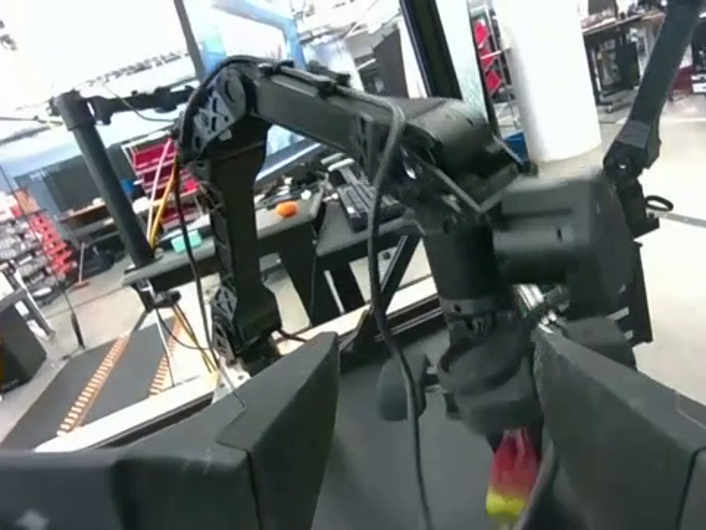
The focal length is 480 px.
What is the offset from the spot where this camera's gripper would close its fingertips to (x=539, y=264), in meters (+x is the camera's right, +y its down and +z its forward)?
(0.087, -0.020, 0.157)

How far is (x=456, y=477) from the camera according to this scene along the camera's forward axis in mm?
410

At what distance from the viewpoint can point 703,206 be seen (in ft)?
8.212

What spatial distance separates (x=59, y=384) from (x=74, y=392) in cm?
31.2

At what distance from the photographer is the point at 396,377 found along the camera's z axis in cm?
35.8

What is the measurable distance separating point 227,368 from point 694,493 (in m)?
0.651

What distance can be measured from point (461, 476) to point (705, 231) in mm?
2624

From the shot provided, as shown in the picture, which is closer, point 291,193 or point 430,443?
point 430,443

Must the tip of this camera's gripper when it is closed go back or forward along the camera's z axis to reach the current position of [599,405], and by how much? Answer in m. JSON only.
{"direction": "back", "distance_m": 0.033}

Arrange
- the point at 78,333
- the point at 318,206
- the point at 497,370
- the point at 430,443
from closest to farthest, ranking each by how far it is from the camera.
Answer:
1. the point at 497,370
2. the point at 430,443
3. the point at 318,206
4. the point at 78,333

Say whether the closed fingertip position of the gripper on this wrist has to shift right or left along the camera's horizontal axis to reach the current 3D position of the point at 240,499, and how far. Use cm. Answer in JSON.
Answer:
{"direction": "left", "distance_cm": 3.3}

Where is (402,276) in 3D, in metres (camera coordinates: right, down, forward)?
(0.069, 0.015, 0.655)

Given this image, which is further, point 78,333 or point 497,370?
point 78,333

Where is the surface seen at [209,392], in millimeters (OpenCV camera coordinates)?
(-204, 183, 703)

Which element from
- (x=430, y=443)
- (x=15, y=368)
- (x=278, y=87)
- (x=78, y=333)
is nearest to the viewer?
(x=278, y=87)

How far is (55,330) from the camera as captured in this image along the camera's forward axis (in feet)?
14.745

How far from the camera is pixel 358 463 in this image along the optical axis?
47.7cm

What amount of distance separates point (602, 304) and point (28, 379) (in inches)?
179.50

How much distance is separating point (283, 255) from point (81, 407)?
2.617 meters

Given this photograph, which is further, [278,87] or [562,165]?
[562,165]

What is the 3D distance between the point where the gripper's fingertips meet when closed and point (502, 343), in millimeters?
202

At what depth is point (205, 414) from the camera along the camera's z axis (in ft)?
0.225

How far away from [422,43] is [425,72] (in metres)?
0.034

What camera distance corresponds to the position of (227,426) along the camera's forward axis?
65mm

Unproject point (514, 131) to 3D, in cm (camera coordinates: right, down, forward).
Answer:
(143.6, -118.4, 412.9)

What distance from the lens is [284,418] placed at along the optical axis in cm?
7.0

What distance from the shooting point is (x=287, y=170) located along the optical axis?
3.799 feet
